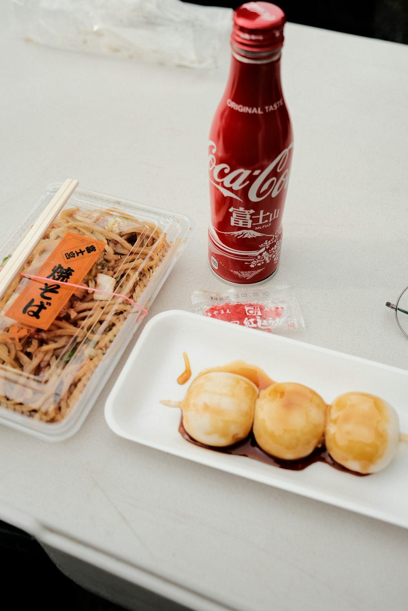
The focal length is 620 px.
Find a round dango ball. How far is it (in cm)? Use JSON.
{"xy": [218, 408], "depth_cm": 37.5}
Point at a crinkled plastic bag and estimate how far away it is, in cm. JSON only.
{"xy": [252, 306], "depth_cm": 45.2}
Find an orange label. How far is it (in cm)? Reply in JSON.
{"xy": [60, 271], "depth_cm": 42.3}
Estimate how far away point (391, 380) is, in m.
0.398
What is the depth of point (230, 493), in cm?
38.0
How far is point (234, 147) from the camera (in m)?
0.367
